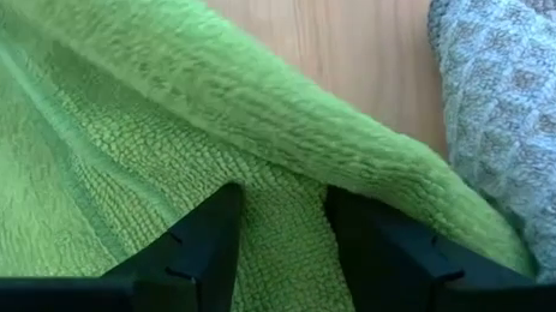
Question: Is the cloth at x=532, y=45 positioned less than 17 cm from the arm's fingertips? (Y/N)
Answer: Y

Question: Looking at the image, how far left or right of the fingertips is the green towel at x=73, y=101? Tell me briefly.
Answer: Looks like 6.3 cm to the left.

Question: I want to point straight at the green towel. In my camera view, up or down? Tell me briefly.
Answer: Up, in the image.

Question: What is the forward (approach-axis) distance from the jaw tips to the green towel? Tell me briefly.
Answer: 1.7 cm more.

